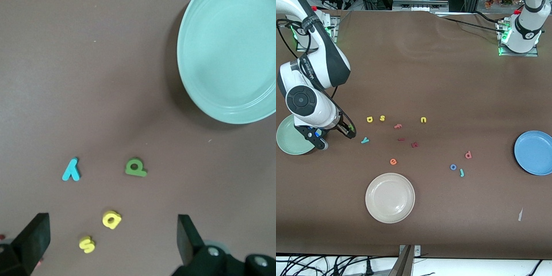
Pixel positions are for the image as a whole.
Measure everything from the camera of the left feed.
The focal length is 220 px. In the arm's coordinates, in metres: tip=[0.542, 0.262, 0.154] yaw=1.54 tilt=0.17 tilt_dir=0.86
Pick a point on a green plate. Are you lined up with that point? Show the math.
Green plate: pixel (243, 57)
Where the gripper would land: (106, 155)
Offset right in the image ≈ 0.197 m
Offset up in the image ≈ 0.136 m
Image right, in the arm's axes = (cos(yaw), sin(yaw)) = (cos(1.54), sin(1.54)) = (0.031, 1.000)
Image up, in the arm's axes = (-sin(yaw), cos(yaw)) = (-1.000, 0.031)
Move = offset right · image right + offset up · image up = 0.197 · (0.031, 1.000) + 0.136 · (-1.000, 0.031) = (-0.130, 0.201) m
Goal = tip + move = (0.542, 0.262) + (-0.130, 0.201) = (0.412, 0.463) m
Length of the move = √((-0.130)² + 0.201²) = 0.239 m
Lined up (within 0.02 m)? 0.239 ≥ 0.02, so no
